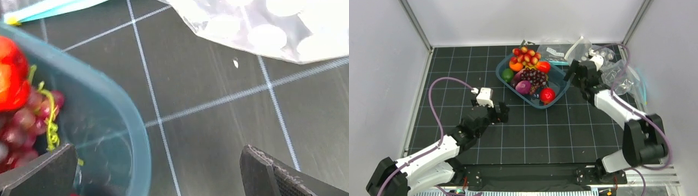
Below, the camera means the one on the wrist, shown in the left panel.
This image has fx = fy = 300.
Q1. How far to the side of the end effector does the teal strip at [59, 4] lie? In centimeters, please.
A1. 10.9 centimeters to the left.

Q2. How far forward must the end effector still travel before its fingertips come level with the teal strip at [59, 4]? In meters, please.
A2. Around 0.213 meters.

